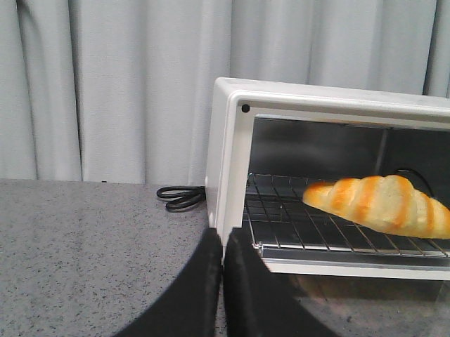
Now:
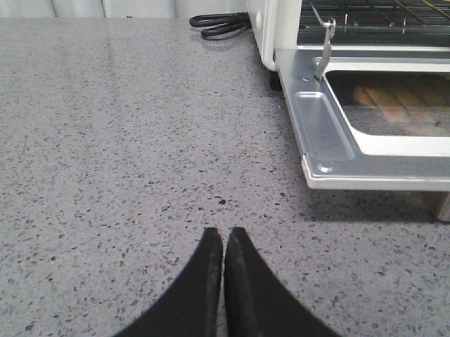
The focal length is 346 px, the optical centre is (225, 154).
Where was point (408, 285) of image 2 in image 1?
out of view
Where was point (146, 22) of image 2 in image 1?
[118, 188]
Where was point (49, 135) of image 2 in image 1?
[22, 329]
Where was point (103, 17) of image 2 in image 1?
[80, 181]
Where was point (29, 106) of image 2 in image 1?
[5, 291]
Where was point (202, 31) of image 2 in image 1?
[166, 205]
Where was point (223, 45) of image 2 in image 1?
[183, 220]
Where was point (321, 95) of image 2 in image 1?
hidden
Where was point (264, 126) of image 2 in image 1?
hidden
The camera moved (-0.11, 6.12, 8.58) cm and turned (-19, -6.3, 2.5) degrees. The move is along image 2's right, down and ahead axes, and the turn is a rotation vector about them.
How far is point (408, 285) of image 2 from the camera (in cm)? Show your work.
Same point in image 1: out of view, so can't triangulate
Estimated depth ≈ 15.4 cm
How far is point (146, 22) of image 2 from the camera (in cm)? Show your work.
Same point in image 1: (118, 188)
Lens distortion: small
Corrected for the turn = (118, 188) rotated by (19, 6.3, -2.5) degrees = (156, 76)
Parallax in y = 76 - 22 = 54 px
Pixels from centre = 76 - 154 = -78 px
Depth = (focal length * move down - pixels from centre * move ahead) / parallax = (346 * 6.12 - (-78) * 8.58) / 54 = (2117.52 - (-669.24)) / 54 = 2786.76 / 54 = 51.6 cm
